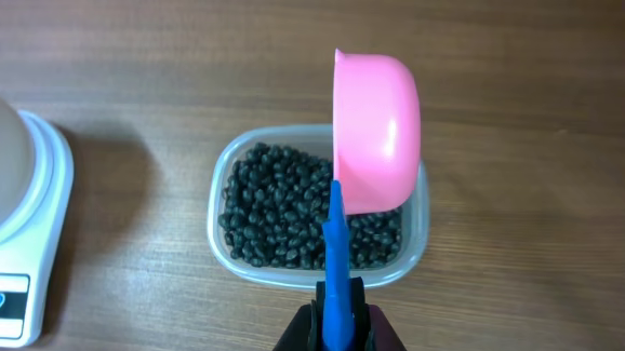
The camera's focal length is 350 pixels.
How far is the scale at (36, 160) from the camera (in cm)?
33.1
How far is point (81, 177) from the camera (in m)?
0.352
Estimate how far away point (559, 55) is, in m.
0.353
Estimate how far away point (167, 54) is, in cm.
38.4
